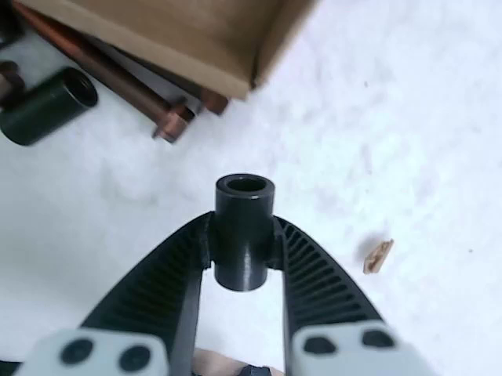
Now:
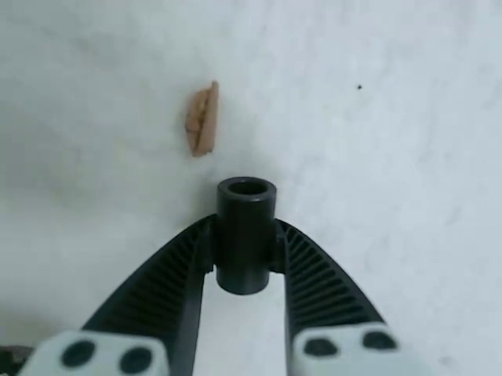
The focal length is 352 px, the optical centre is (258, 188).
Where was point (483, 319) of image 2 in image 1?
out of view
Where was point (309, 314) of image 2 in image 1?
on the gripper
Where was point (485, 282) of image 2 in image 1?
out of view
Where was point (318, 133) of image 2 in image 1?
[450, 292]
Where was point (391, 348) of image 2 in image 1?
on the gripper
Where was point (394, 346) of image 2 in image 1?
on the gripper
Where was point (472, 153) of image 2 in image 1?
out of view
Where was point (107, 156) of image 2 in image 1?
hidden
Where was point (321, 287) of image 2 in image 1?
on the gripper
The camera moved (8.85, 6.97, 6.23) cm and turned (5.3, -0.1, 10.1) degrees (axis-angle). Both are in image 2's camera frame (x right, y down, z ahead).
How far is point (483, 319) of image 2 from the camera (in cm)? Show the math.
Match in image 1: out of view, so can't triangulate
Estimated depth: about 14.6 cm
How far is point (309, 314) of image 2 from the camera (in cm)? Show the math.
Match in image 1: it moves with the camera, so can't triangulate
Estimated depth: about 8.6 cm
